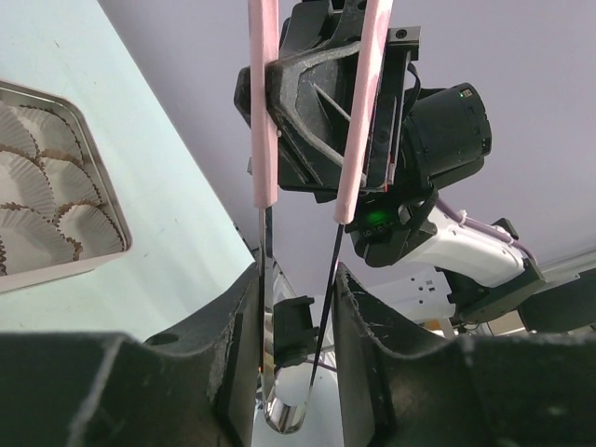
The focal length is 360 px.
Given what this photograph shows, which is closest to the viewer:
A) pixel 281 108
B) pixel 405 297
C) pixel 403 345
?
pixel 403 345

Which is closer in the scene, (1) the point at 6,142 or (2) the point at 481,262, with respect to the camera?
(1) the point at 6,142

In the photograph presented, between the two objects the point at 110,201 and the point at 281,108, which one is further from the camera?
the point at 110,201

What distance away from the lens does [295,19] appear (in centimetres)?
19.8

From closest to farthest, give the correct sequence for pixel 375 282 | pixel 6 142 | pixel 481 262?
pixel 6 142
pixel 481 262
pixel 375 282

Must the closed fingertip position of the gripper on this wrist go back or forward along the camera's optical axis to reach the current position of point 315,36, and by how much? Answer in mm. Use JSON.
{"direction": "forward", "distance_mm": 35}

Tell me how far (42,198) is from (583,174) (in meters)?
0.854

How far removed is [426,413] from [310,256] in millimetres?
819

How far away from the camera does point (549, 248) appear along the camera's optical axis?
745 mm

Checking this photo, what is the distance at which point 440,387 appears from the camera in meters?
0.035

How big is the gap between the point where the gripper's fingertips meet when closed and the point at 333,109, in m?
0.069

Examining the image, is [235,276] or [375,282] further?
[375,282]

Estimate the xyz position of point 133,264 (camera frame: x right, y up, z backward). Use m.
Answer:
(-0.214, -0.048, -0.463)

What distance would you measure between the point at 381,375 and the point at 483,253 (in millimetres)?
391

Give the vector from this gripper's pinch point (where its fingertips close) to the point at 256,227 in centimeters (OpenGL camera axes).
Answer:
(-10.1, 1.4, -69.1)

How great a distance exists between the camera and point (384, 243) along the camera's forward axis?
30.8 cm

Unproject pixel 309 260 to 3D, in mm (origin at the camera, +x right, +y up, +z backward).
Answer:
(20, -80, -861)

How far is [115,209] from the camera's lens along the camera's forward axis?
0.405m

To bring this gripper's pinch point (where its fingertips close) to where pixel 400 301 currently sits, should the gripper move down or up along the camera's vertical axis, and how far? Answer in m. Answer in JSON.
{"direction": "down", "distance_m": 0.085}

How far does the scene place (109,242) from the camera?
402mm

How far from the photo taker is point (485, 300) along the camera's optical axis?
1.471 feet

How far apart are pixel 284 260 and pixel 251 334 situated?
777 mm

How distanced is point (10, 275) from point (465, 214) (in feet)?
1.348

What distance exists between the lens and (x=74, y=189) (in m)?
0.389

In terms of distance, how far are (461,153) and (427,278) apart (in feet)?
0.910

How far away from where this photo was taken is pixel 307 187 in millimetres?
187

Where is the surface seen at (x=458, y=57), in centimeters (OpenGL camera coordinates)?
(27.5, 29.6, -63.1)
